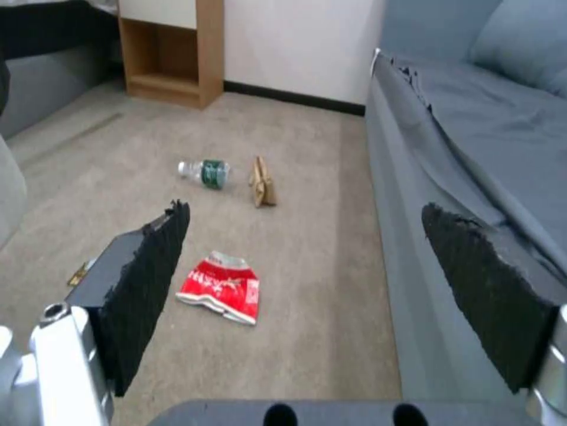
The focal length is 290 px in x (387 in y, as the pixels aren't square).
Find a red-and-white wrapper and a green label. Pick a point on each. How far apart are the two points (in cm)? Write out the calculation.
Red-and-white wrapper: at (223, 284), depth ≈ 59.6 cm
Green label: at (211, 166), depth ≈ 87.3 cm
Difference in the image plane ≈ 23.9 cm
Depth difference = 87.3 - 59.6 = 27.7 cm
Total distance = √(difference in the image plane² + depth difference²) = √(23.9² + 27.7²) = 36.6 cm
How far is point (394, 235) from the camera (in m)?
0.621
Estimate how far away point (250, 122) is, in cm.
135.7
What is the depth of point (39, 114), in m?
1.106
